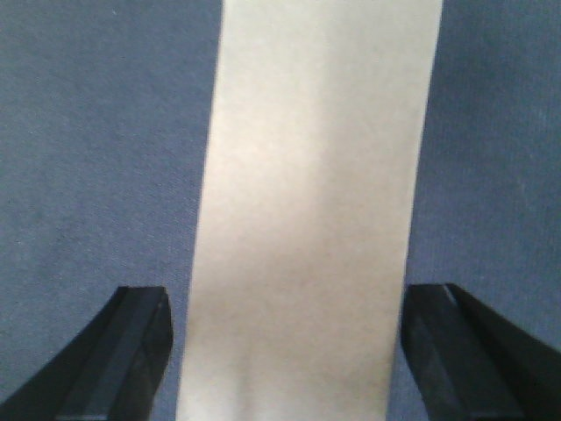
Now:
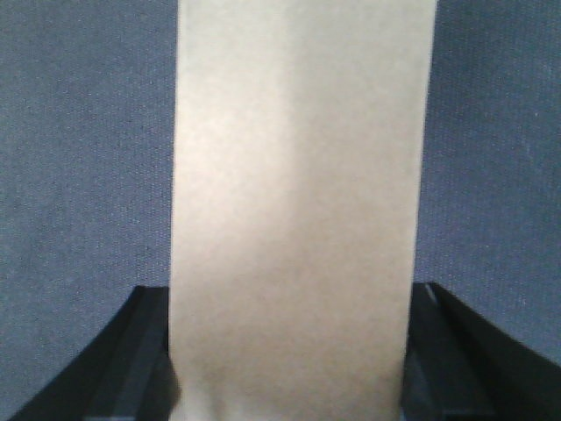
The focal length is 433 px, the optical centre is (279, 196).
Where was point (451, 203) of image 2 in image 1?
[450, 235]
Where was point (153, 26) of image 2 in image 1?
[181, 58]
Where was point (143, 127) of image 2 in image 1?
[164, 149]
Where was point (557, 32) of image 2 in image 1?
[552, 83]
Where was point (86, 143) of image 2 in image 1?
[110, 161]
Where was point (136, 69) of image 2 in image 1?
[162, 96]
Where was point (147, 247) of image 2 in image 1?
[160, 262]
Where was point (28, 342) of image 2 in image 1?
[38, 348]
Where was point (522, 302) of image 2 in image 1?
hidden
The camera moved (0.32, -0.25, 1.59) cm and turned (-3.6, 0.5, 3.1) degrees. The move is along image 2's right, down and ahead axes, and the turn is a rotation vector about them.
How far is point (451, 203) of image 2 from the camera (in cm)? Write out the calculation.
Same point in image 1: (450, 235)
Lens distortion: small
With the camera's turn undone = (450, 235) rotated by (3.6, -0.5, -3.1) degrees = (446, 198)
Disparity in x = 446 − 451 = -5 px, too small to triangulate
Depth ≈ 23.7 cm
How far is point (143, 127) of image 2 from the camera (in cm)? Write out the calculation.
Same point in image 1: (164, 149)
Lens distortion: small
With the camera's turn undone = (164, 149) rotated by (3.6, -0.5, -3.1) degrees = (156, 128)
Disparity in x = 156 − 143 = 13 px
Pixels from centre = 156 − 279 = -123 px
Depth = (focal length × move right − pixels from centre × move ahead) ÷ disparity = (433 × 0.32 − (-123) × 1.59) ÷ 13 = (138.56 − (-195.57)) ÷ 13 = 334.13 ÷ 13 = 25.7 cm
